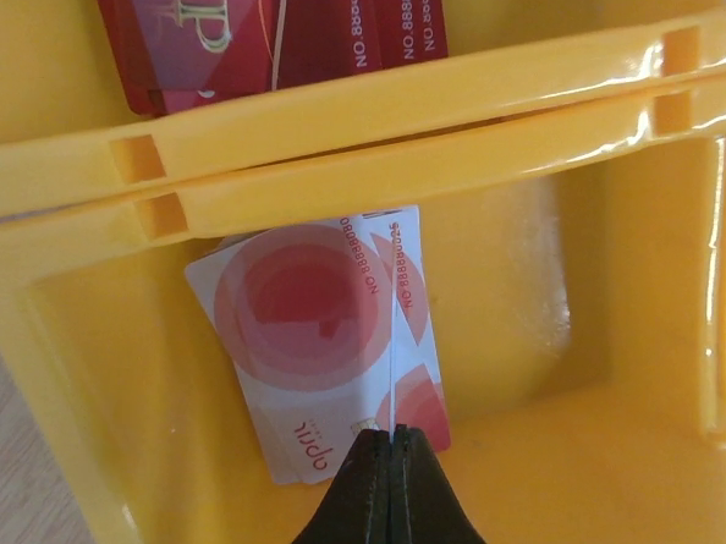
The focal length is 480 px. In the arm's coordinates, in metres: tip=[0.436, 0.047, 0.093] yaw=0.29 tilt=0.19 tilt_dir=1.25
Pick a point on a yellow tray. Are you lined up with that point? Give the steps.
Yellow tray: pixel (489, 116)
Spot straight below the gripper: (371, 335)
Gap right in the image ≈ 0.017 m
Gap up in the image ≈ 0.064 m
Image right, in the arm's axes = (cos(yaw), sin(yaw)) = (cos(0.29), sin(0.29)) = (0.958, 0.286)
Image up, in the arm's axes = (-sin(yaw), cos(yaw)) = (-0.286, 0.958)
Move = gap right × image right + gap up × image up = 0.017 × (0.958, 0.286) + 0.064 × (-0.286, 0.958) = (-0.002, 0.066) m
New position = tip + move = (0.436, 0.047) + (-0.002, 0.066) = (0.434, 0.113) m
Length of the move = √((-0.002)² + 0.066²) = 0.066 m
Lined up (within 0.02 m)? 0.066 ≥ 0.02, so no
